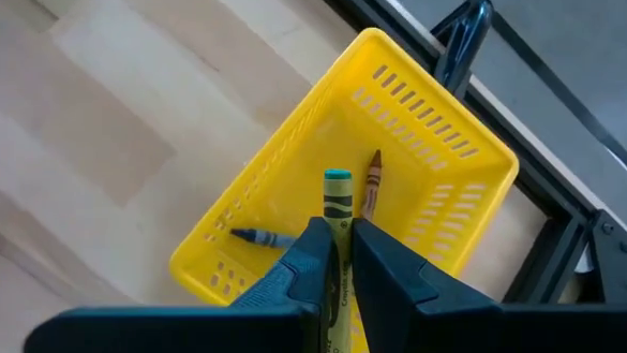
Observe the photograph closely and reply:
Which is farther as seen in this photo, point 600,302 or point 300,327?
point 600,302

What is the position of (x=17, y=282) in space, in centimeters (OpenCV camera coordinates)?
(-14.7, 5.3, 17.2)

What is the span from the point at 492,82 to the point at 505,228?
1.256m

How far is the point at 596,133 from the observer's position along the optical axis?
4.631ft

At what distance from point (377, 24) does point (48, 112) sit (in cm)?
19.8

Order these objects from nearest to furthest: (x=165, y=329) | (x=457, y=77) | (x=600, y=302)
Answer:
(x=165, y=329) < (x=457, y=77) < (x=600, y=302)

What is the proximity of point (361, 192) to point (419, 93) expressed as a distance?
0.069 metres

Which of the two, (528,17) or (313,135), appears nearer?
(313,135)

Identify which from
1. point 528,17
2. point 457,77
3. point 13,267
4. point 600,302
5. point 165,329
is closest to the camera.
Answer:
point 165,329

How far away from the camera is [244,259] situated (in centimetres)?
19.8

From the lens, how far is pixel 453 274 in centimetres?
17.2

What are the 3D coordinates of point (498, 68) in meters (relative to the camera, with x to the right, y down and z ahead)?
(0.709, -0.414, 1.327)

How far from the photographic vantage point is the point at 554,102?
1.379 meters

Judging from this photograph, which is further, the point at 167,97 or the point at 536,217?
the point at 536,217

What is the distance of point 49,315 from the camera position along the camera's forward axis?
0.174 m

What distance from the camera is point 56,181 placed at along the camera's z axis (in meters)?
0.183

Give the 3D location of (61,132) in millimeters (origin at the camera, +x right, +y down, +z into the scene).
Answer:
(-135, -24, 186)

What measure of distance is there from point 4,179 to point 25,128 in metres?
0.028

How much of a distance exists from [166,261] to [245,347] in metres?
0.175

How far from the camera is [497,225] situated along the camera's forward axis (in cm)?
24.6

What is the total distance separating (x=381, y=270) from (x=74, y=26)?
218 millimetres

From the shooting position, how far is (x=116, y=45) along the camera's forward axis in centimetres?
19.9

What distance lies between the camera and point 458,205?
0.203 metres
